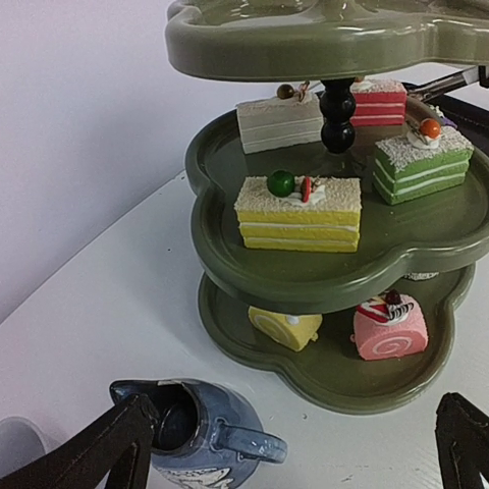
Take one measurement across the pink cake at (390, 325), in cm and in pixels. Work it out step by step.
True size ~ 5.6 cm
Opposite edges: (353, 334), (423, 318)
Size in pixels = sqrt((423 - 353)**2 + (334 - 318)**2) = 72 px
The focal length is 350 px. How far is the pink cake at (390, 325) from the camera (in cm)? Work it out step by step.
Distance from the camera = focal length * true size / size in pixels = 350 * 5.6 / 72 = 27.2 cm
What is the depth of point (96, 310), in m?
0.357
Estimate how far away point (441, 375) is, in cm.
26.2
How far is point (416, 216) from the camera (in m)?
0.207
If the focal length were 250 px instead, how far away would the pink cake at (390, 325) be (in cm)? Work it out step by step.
Distance from the camera = focal length * true size / size in pixels = 250 * 5.6 / 72 = 19.4 cm
